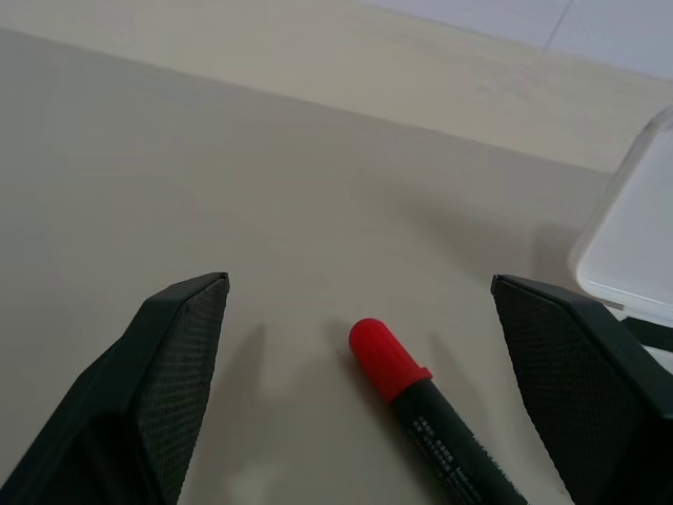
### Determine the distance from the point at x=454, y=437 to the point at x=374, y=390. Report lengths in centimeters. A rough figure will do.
3

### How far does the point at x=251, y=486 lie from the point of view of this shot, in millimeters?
110

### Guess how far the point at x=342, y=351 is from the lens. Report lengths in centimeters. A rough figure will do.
15

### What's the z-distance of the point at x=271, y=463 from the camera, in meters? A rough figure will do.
0.12

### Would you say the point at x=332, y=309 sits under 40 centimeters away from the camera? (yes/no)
yes

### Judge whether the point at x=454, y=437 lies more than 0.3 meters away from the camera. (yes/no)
no

